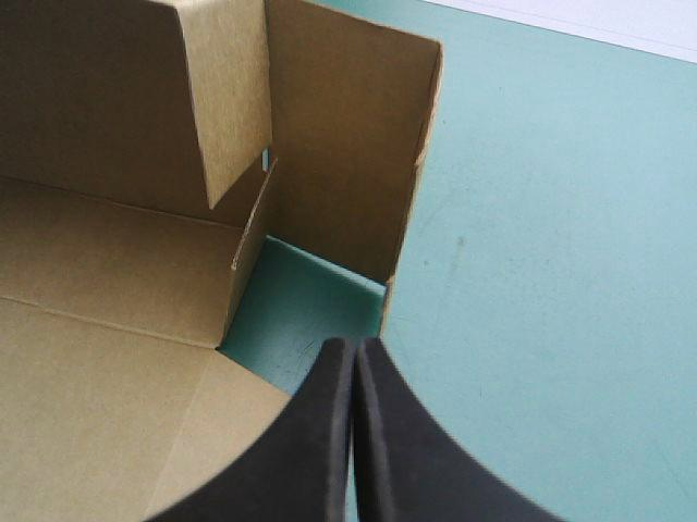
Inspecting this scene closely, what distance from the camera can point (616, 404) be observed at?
35.0 cm

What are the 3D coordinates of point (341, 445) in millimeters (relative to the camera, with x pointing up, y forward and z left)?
(-31, 79, 1)

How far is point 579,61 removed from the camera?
602mm

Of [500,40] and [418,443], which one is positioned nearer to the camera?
[418,443]

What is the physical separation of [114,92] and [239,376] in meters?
0.181

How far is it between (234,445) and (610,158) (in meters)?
0.411

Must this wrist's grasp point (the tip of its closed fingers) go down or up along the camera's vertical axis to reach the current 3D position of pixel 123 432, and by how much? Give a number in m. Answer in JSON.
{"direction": "down", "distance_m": 0.081}

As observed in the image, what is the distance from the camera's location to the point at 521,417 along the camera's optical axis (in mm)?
339

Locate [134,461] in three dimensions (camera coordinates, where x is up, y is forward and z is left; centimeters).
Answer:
(-12.6, 30.3, 11.9)

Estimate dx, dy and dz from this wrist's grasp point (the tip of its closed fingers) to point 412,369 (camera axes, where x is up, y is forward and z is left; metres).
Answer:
(-0.056, 0.231, -0.041)

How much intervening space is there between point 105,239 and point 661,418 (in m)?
0.396

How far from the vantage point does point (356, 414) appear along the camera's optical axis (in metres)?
0.099

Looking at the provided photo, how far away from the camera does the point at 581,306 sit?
396mm

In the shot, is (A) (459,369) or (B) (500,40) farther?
(B) (500,40)

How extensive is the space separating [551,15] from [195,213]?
0.501 metres

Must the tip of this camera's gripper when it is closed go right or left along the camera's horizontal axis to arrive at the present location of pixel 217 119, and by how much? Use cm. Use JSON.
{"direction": "left", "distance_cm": 6.4}

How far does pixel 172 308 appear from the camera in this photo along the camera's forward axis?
364 mm

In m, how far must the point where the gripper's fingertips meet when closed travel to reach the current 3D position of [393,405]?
0.034

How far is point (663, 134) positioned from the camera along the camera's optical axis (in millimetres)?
531

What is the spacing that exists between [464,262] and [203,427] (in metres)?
0.219

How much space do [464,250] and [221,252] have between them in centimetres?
18.5

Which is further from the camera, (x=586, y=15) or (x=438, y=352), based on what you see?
(x=586, y=15)

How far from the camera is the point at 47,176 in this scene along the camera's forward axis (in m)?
0.374

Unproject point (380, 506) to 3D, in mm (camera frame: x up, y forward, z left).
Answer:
(-31, 63, -4)

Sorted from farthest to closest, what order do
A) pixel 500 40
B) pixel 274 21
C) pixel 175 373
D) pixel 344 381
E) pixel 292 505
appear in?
pixel 500 40
pixel 175 373
pixel 274 21
pixel 344 381
pixel 292 505

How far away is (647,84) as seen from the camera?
583mm

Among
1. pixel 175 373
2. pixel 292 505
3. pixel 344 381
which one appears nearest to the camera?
pixel 292 505
